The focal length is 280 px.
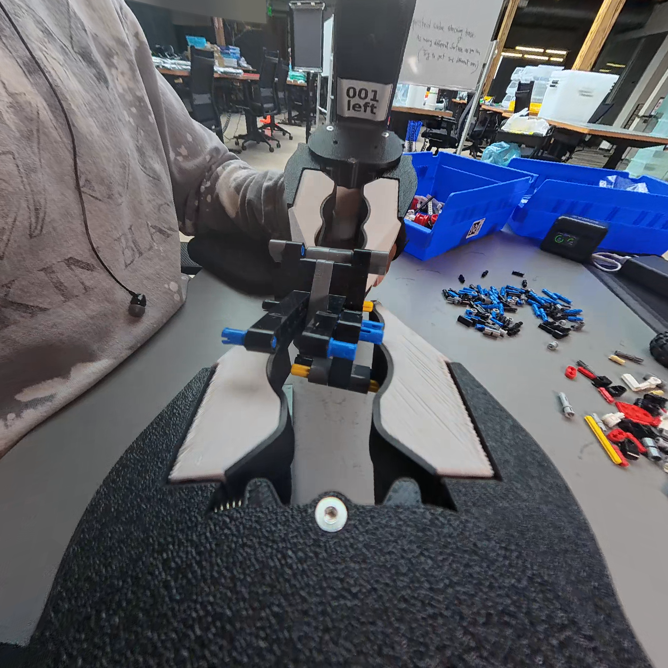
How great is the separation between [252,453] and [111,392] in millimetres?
221

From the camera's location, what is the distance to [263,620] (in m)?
0.040

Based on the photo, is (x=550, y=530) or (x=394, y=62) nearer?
(x=550, y=530)

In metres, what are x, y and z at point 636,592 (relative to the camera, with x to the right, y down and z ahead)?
(0.169, 0.144, 0.157)

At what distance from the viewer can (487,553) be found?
4.7 centimetres

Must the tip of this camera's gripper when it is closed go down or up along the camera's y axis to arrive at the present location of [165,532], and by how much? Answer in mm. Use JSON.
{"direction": "down", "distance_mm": 52}

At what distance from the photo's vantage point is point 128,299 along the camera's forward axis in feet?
0.816

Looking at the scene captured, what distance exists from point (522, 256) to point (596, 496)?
1.341 ft

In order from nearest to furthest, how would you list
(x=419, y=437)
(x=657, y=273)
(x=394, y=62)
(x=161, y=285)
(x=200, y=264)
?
1. (x=419, y=437)
2. (x=394, y=62)
3. (x=161, y=285)
4. (x=200, y=264)
5. (x=657, y=273)

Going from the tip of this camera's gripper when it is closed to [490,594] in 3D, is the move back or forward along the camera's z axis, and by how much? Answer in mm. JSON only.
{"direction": "back", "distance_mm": 110}

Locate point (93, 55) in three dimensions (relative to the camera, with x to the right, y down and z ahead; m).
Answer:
(-0.189, -0.218, 0.220)

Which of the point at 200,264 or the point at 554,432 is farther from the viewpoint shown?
the point at 200,264

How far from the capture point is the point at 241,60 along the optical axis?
4.523 meters

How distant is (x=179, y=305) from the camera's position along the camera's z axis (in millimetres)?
299

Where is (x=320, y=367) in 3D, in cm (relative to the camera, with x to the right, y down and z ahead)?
(-0.5, 1.2, 10.2)

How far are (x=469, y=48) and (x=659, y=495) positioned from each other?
8.477 ft

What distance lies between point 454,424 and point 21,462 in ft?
0.855

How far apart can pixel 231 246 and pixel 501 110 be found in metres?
5.157

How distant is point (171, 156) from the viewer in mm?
336

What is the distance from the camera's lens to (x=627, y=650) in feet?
0.133

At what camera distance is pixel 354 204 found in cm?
22.2

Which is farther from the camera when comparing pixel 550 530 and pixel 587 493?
pixel 587 493

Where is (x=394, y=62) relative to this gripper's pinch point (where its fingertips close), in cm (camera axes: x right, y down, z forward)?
(3.8, -15.7, 2.4)

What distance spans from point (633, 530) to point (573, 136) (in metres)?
3.722

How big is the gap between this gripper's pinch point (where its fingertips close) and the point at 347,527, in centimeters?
11.3

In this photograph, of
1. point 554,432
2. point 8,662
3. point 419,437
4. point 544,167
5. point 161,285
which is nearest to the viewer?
point 419,437

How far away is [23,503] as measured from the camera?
0.163 m
